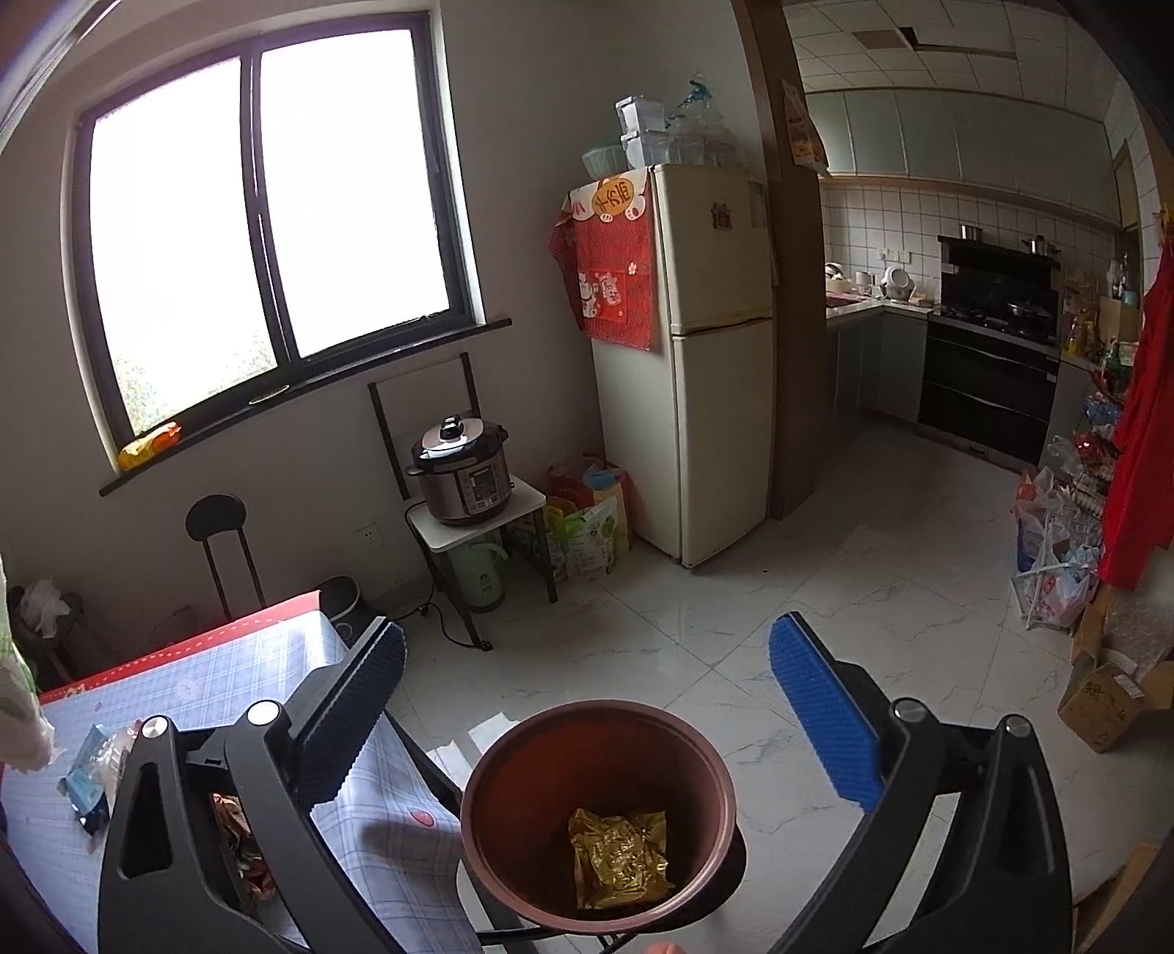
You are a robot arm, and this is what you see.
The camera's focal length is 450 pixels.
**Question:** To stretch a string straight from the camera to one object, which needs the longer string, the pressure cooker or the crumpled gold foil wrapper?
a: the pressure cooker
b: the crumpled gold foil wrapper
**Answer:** a: the pressure cooker

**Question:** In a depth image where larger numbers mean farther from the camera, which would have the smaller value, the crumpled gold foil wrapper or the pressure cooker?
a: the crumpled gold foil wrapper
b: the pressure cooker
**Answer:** a: the crumpled gold foil wrapper

